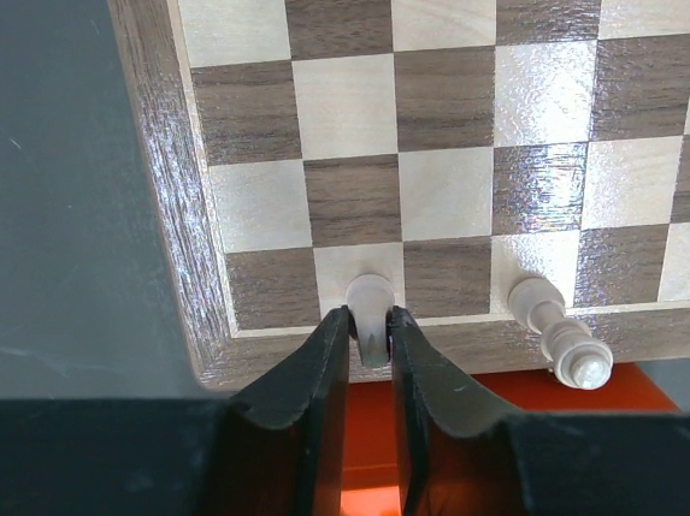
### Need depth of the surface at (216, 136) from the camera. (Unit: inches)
5.9 in

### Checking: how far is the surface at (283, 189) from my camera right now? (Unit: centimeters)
15.6 cm

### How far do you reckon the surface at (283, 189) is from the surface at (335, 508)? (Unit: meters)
0.096 m

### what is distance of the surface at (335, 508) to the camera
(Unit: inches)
3.8 in

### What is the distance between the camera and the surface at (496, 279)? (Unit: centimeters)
16.4 cm

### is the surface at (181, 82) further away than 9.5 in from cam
No

